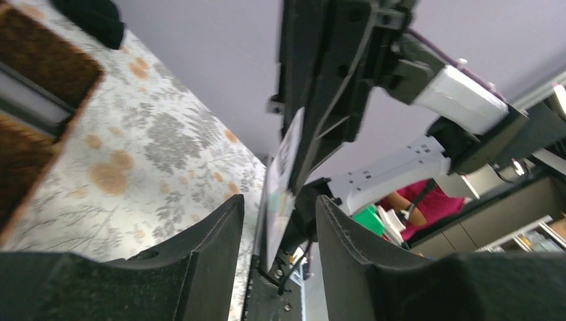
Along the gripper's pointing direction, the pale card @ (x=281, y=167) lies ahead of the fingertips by 2.7 cm.
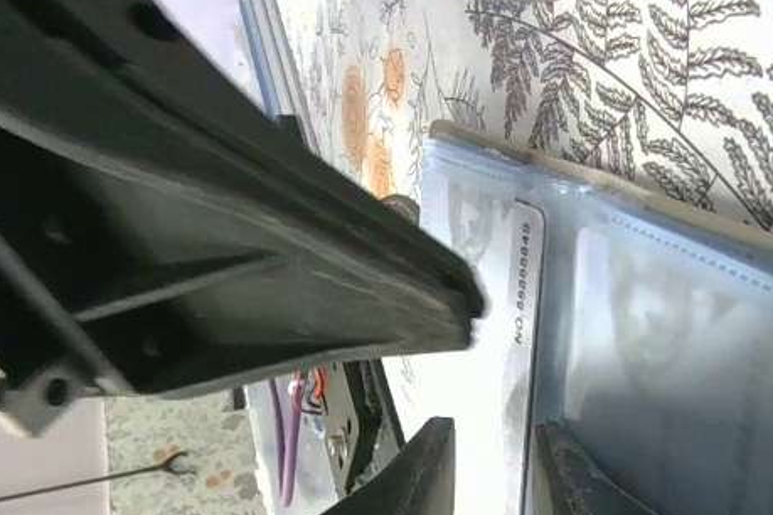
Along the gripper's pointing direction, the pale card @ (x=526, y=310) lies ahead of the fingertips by 2.1 cm.
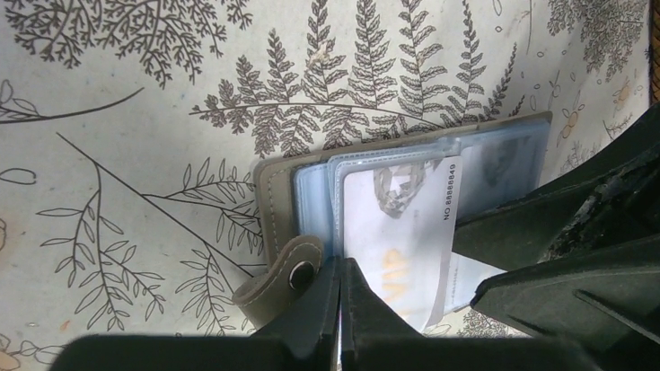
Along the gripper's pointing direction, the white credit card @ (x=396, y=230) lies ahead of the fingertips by 1.5 cm.
